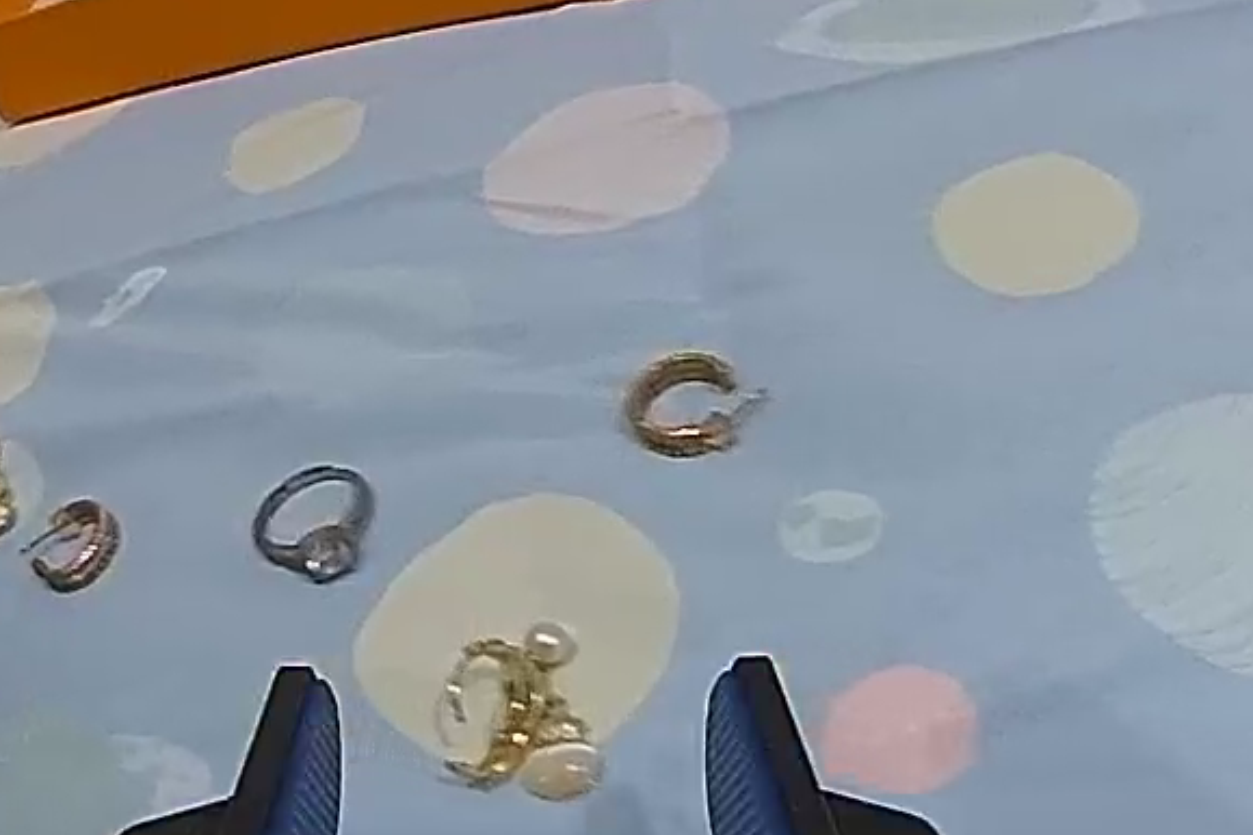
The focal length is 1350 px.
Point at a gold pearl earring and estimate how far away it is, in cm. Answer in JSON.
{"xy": [526, 712], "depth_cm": 17.6}
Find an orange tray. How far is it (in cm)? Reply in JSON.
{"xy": [343, 31], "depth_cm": 31.7}
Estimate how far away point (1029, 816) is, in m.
0.14
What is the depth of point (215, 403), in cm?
24.4
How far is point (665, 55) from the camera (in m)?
0.28
